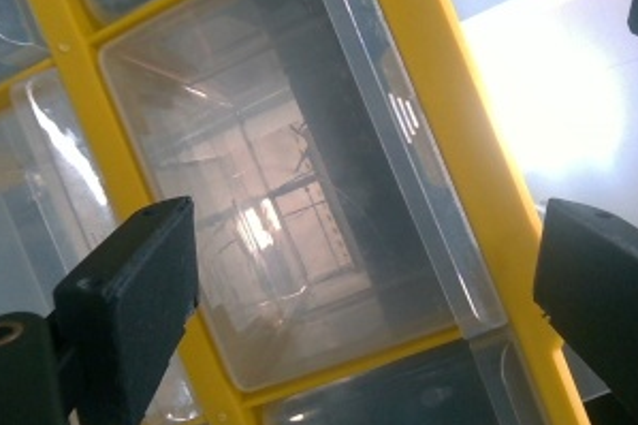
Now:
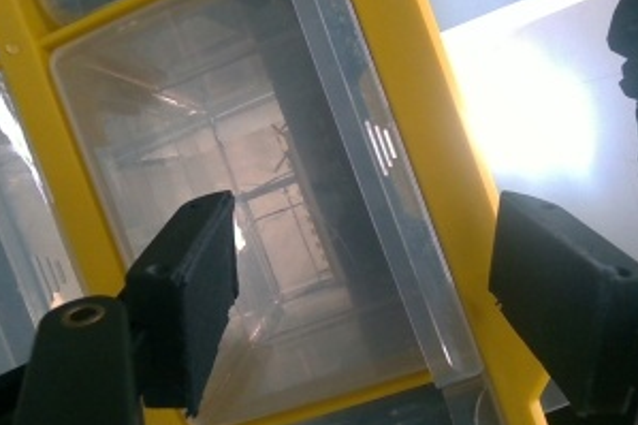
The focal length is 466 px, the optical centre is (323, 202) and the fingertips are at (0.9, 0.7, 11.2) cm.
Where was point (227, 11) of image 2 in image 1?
[244, 10]
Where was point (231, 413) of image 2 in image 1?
[271, 375]
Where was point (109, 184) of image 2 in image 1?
[157, 178]
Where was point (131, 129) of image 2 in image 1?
[169, 122]
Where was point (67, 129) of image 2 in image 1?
[116, 120]
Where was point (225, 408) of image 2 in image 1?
[265, 372]
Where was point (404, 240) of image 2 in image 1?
[429, 202]
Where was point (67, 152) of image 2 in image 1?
[119, 145]
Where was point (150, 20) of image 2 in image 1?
[180, 18]
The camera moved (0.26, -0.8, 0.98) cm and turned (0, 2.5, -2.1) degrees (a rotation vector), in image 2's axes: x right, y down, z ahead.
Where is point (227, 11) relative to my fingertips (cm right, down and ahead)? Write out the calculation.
Same point in image 1: (244, 10)
Lens distortion: small
Without the rotation = (244, 10) rotated by (0, -2.5, 2.1) degrees = (230, 5)
Disparity in y = 5 - 11 = -6 px, too small to triangulate
Depth: about 12.6 cm
Right of the camera = (x - centre x) * depth / focal length = (227 - 323) * 12.6 / 466 = -2.6 cm
Down from the camera = (y - centre y) * depth / focal length = (11 - 202) * 12.6 / 466 = -5.2 cm
From the fingertips = (right, down, depth) - fingertips = (-2.6, -5.2, 12.6) - (0.9, 0.7, 11.2) = (-3.5, -5.9, 1.4) cm
If I closed now, would that point be between the fingertips? no
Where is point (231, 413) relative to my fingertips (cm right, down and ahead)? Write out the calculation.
Same point in image 1: (271, 375)
Lens distortion: small
Without the rotation = (271, 375) rotated by (0, -2.5, 2.1) degrees = (244, 374)
Disparity in y = 374 - 413 = -39 px
Pixels from centre = 374 - 202 = 172 px
Depth = (focal length * move down - pixels from centre * move ahead) / disparity = (466 * (-0.8) - 172 * 0.98) / (-39) = (-372.8 - 168.56) / (-39) = -541.36 / (-39) = 13.9 cm
Right of the camera = (x - centre x) * depth / focal length = (231 - 323) * 13.9 / 466 = -2.7 cm
Down from the camera = (y - centre y) * depth / focal length = (413 - 202) * 13.9 / 466 = 6.3 cm
From the fingertips = (right, down, depth) - fingertips = (-2.7, 6.3, 13.9) - (0.9, 0.7, 11.2) = (-3.6, 5.6, 2.7) cm
If I closed now, would that point be between the fingertips? no
